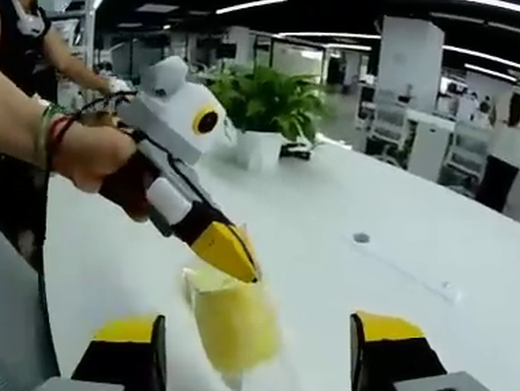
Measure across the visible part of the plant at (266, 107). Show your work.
Physical span ≈ 18.7 cm
Edges: (262, 131), (274, 69)
Span in the image = √((274 − 262)² + (131 − 69)²) = 63 px
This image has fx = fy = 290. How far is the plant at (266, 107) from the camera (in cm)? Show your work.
Distance = focal length × physical span ÷ span in the image = 290 × 18.7 ÷ 63 = 86.1 cm
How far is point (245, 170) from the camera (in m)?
0.909
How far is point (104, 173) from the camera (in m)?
0.233
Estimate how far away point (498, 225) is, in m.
0.669
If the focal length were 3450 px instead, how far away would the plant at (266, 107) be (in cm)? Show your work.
Distance = focal length × physical span ÷ span in the image = 3450 × 18.7 ÷ 63 = 1024.0 cm
